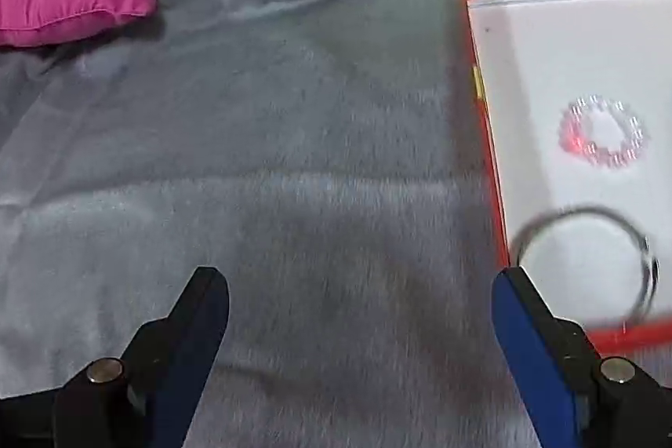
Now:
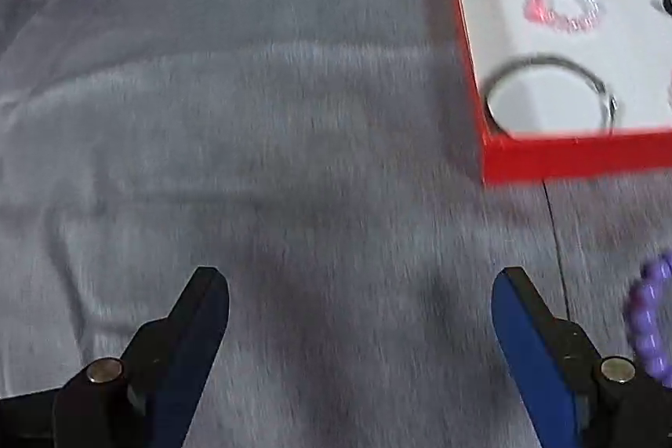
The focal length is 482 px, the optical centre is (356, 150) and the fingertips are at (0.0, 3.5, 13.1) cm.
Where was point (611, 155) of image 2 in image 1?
[655, 334]
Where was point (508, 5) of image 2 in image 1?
[541, 129]
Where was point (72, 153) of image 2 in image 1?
[76, 285]
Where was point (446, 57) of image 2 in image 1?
[473, 195]
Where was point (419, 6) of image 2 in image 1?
[443, 125]
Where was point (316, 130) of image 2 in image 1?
[331, 292]
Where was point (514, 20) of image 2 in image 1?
[549, 150]
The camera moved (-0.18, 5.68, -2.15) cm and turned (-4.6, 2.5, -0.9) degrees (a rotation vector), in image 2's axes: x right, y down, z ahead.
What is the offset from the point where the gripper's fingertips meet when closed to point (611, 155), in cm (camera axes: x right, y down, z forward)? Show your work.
Same point in image 1: (655, 334)
Lens distortion: too large to triangulate
Depth by eye: about 17.5 cm
Right of the camera: about 10.3 cm
Down from the camera: about 0.2 cm
From the fingertips = (right, down, depth) - fingertips = (10.3, 0.2, 17.5) - (0.0, 3.5, 13.1) = (10.3, -3.3, 4.4) cm
Would closing now pinch that exact spot? no
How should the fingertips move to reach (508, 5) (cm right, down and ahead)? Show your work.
Same point in image 1: (541, 129)
Lens distortion: too large to triangulate
Depth by eye: about 26.5 cm
Right of the camera: about 9.0 cm
Down from the camera: about -8.5 cm
From the fingertips = (right, down, depth) - fingertips = (9.0, -8.5, 26.5) - (0.0, 3.5, 13.1) = (9.0, -12.0, 13.4) cm
Would closing now pinch that exact spot? no
